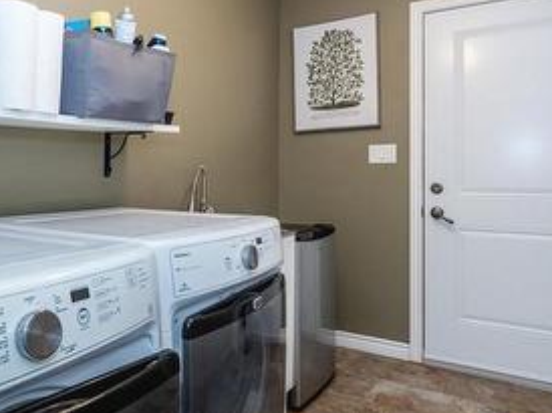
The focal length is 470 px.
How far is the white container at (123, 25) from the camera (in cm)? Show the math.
Endpoints: (126, 7), (126, 44)
Actual size ≈ 11.8 cm
Size in the image = 44 − 7 = 37 px
Depth = focal length × actual size / size in the image = 470 × 11.8 / 37 = 149.9 cm
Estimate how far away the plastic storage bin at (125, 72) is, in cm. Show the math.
Endpoints: (61, 77), (174, 77)
Actual size ≈ 34.1 cm
Size in the image = 174 − 61 = 113 px
Depth = focal length × actual size / size in the image = 470 × 34.1 / 113 = 141.8 cm
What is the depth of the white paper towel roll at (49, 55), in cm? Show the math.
Endpoints: (51, 11), (46, 114)
Actual size ≈ 28.0 cm
Size in the image = √((51 − 46)² + (114 − 11)²) = 103 px
Depth = focal length × actual size / size in the image = 470 × 28.0 / 103 = 127.8 cm
